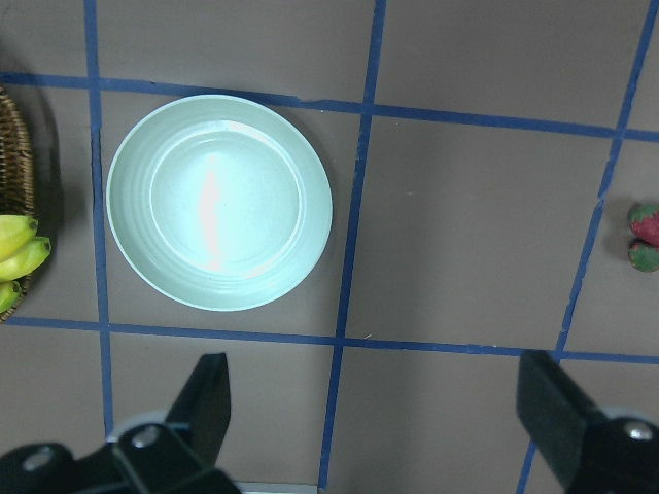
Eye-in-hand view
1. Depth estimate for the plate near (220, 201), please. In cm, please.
About 44.7cm
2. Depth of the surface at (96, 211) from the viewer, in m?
About 0.452m
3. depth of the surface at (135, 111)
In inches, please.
About 16.7in
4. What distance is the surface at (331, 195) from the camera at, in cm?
About 43.4cm
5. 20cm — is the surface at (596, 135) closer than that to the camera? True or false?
False
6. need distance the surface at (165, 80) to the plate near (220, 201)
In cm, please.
About 11.4cm
